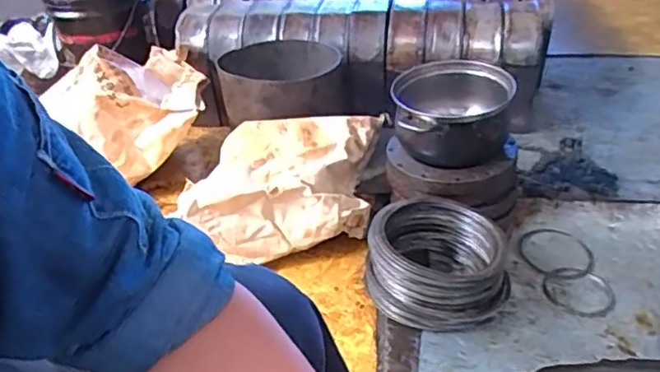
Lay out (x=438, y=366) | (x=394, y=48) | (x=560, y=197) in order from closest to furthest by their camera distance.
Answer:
(x=438, y=366)
(x=560, y=197)
(x=394, y=48)

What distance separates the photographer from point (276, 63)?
5.226ft

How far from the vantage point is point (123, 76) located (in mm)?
1354

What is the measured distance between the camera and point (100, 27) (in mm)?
1728

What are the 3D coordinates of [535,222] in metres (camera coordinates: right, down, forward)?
(0.413, 0.074, 1.182)

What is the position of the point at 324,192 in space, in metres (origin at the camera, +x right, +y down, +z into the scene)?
(-0.010, 0.013, 1.095)

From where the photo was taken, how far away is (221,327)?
360 millimetres

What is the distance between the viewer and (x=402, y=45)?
1.578 m

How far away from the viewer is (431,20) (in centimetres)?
156.5

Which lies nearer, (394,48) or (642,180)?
(642,180)

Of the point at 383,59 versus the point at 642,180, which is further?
the point at 383,59

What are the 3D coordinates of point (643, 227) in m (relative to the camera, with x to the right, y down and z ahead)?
(0.616, 0.082, 1.154)

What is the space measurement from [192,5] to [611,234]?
1.425 m

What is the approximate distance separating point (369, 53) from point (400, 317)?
84.0 centimetres

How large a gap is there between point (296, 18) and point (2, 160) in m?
1.493

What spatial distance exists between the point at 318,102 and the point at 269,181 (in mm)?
278

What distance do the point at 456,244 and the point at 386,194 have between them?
262 millimetres

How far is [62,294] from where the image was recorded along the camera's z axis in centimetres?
29.3

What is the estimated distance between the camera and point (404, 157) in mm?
1146

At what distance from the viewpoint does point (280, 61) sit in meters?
1.587

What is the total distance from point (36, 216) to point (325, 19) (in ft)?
4.712

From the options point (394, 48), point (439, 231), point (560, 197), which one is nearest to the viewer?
point (439, 231)
